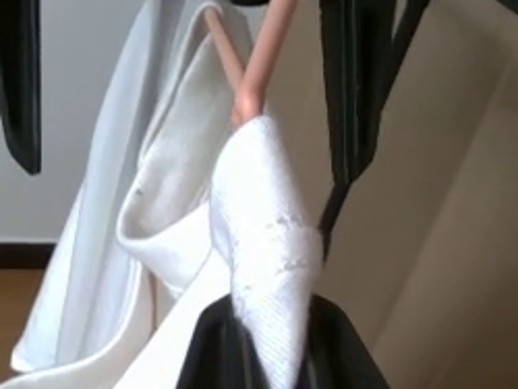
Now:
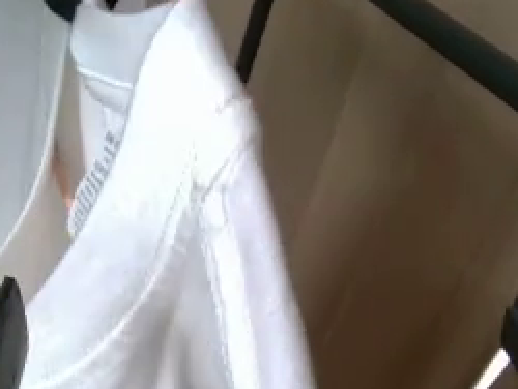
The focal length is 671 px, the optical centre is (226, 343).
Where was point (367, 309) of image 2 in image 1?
[490, 344]
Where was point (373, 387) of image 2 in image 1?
out of view
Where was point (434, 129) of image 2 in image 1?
out of view
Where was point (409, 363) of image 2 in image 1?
out of view
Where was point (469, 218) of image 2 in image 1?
out of view
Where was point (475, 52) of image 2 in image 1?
out of view
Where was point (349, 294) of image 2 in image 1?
[470, 327]
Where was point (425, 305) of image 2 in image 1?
out of view
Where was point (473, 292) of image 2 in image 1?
out of view
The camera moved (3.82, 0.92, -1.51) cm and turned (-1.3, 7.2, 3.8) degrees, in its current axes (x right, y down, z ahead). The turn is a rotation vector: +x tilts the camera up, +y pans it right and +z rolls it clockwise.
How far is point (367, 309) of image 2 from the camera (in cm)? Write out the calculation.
Match in image 1: (490, 344)
Lens distortion: small
Without the rotation = (490, 344) rotated by (1.3, -7.2, -3.8) degrees = (396, 315)
Parallax in x = 396 - 367 = 29 px
Pixels from centre = 396 - 226 = 170 px
Depth = (focal length * move right - pixels from centre * move ahead) / parallax = (671 * 3.82 - 170 * (-1.51)) / 29 = (2563.22 - (-256.7)) / 29 = 2819.92 / 29 = 97.2 cm
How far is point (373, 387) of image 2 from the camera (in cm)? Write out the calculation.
Match in image 1: out of view, so can't triangulate
Depth ~ 98.6 cm
